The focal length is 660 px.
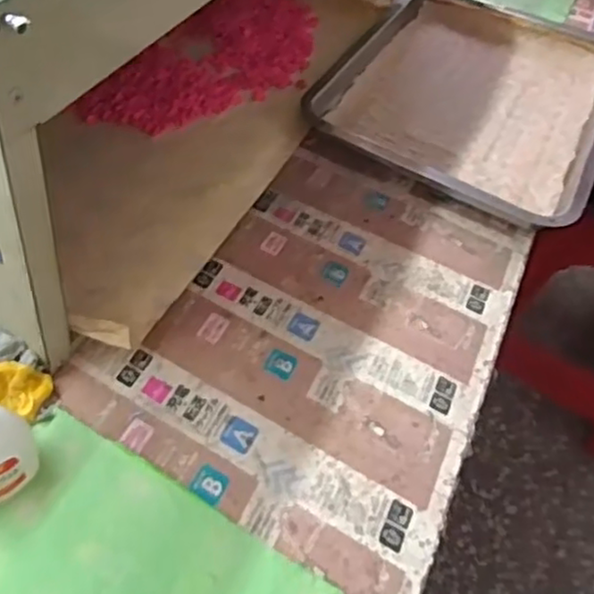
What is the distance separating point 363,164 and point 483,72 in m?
0.221

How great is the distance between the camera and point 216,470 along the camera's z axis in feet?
1.450

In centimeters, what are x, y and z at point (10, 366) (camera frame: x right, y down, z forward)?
(-18.6, 4.2, 42.8)

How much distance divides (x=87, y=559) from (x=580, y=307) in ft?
4.406

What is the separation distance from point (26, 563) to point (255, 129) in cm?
39.2

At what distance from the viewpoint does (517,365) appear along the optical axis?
1.292 meters

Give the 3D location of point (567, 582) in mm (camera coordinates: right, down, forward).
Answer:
(416, 425, 1209)

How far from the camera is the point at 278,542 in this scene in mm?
421

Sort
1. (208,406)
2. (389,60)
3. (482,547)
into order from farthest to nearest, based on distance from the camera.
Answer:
1. (482,547)
2. (389,60)
3. (208,406)

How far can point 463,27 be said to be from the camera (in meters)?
0.781

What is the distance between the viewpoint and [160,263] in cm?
51.4

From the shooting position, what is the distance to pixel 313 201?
587 mm

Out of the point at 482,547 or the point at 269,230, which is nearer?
the point at 269,230

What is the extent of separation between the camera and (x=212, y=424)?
1.499 feet

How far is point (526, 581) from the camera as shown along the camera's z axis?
46.60 inches

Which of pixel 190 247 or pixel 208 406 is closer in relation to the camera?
pixel 208 406

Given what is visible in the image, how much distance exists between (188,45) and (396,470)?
0.488 metres

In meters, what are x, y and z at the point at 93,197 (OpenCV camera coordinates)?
(-0.168, -0.082, 0.521)

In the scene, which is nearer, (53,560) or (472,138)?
(53,560)

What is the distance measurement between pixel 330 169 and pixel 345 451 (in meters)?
0.267

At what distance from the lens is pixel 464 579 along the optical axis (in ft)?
3.796

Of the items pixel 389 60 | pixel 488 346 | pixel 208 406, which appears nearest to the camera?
pixel 208 406

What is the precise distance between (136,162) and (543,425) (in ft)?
3.330
